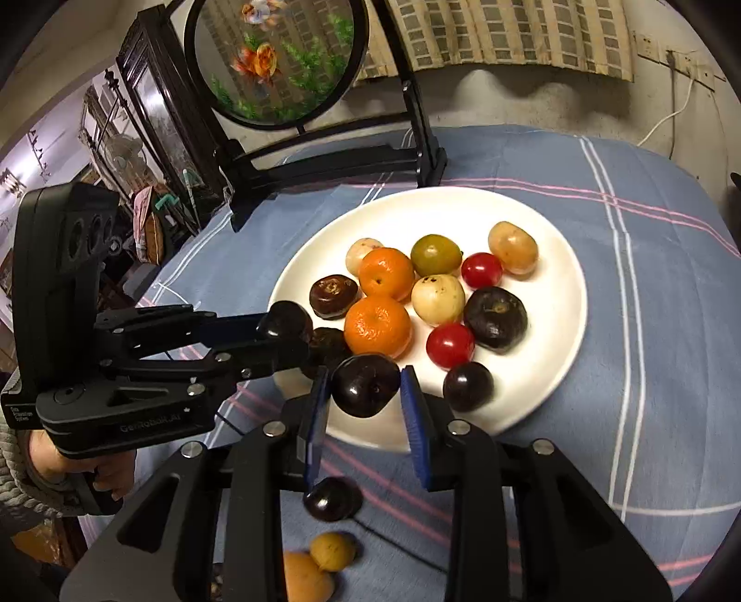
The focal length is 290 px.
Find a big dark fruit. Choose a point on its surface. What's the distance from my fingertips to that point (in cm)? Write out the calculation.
Where the fingertips would meet: at (369, 380), depth ≈ 12.9 cm
Big dark fruit: at (366, 381), depth ≈ 11.8 cm
Ahead = object depth - fingertip depth = 11.8 - 12.9 = -1.1 cm
Right of the fingertips ≈ -0.1 cm
Down from the fingertips ≈ -0.3 cm
Straight-line distance = √(ahead² + right² + down²) = √((-1.1)² + (-0.1)² + (-0.3)²) = 1.1 cm
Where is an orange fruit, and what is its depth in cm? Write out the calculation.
Pixel: (376, 324)
Edges: (344, 322), (411, 329)
Size in pixels = √((411 - 344)² + (329 - 322)²) = 67 px
Physical size ≈ 4.6 cm
Distance from the camera = focal length · physical size / size in pixels = 290 · 4.6 / 67 = 19.9 cm
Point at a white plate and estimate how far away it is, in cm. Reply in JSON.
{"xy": [461, 214], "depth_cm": 26.1}
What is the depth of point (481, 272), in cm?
19.8
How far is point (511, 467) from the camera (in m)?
0.061
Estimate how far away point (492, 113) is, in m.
0.715
